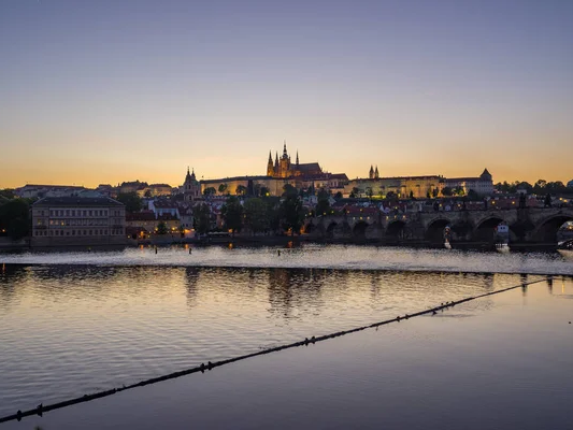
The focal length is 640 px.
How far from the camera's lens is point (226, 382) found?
2219 cm

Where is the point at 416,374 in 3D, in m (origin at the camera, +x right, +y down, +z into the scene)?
(4.75, 5.84, 23.45)

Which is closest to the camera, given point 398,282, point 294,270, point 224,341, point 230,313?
point 224,341

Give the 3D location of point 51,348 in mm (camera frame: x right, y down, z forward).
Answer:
(-10135, 5766, 27420)

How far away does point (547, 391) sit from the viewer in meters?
21.5

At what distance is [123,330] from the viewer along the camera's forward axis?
3143 centimetres

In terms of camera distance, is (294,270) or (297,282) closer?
(297,282)

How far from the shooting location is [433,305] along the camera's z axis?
39.0m

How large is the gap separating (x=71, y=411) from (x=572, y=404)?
15429 millimetres

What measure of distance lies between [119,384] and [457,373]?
12.1 m

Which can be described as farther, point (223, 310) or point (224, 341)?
point (223, 310)

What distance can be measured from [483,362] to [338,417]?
346 inches

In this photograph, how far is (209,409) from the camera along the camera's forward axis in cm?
1961

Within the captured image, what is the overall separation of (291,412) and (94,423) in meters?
5.79

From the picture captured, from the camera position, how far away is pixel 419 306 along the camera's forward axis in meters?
38.5

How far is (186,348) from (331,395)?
8.30 meters

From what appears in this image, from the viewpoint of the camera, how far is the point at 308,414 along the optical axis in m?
19.2

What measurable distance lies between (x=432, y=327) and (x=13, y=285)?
3599cm

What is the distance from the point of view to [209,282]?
54.2m

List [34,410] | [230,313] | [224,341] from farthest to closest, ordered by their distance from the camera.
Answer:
[230,313]
[224,341]
[34,410]

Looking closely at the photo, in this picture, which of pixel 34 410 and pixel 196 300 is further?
pixel 196 300

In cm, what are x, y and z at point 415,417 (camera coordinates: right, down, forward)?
(382, 600, 1899)

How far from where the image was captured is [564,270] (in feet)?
201
